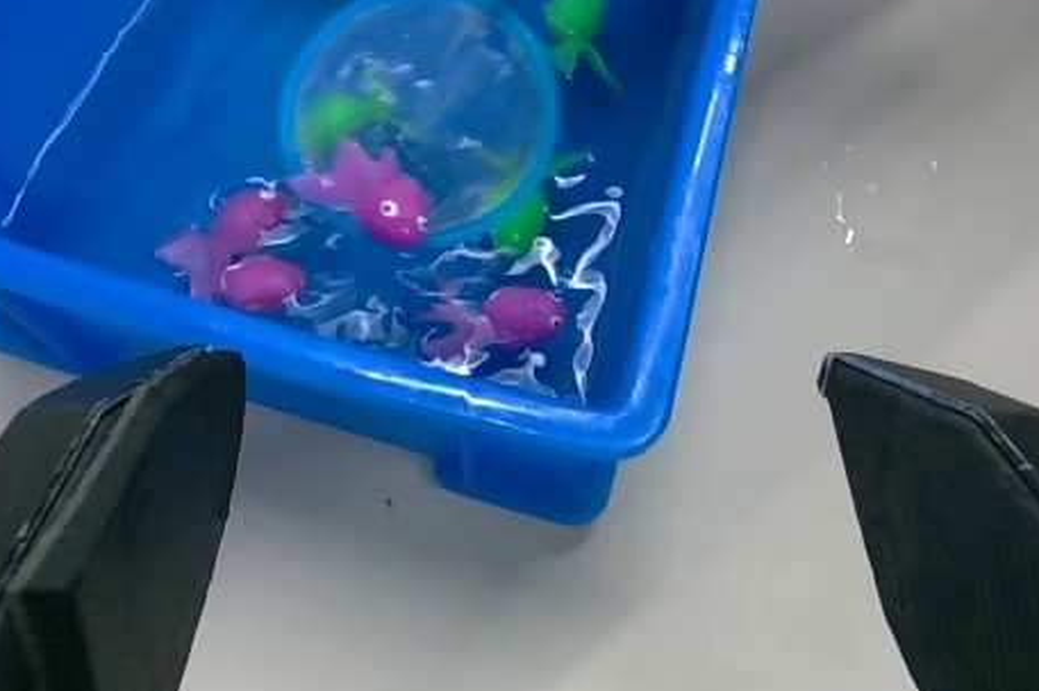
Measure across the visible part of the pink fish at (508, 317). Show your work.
True size ≈ 2.9 cm
Opposite edges: (447, 326), (564, 309)
Apparent size = √((564 − 447)² + (326 − 309)²) = 118 px
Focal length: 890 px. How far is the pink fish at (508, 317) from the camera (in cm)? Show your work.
Distance from the camera = focal length × true size / apparent size = 890 × 2.9 / 118 = 21.9 cm
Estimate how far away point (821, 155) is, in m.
0.281
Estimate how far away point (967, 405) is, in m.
0.075
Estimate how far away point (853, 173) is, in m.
0.280
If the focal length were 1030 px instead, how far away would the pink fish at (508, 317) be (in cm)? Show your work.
Distance from the camera = focal length × true size / apparent size = 1030 × 2.9 / 118 = 25.3 cm
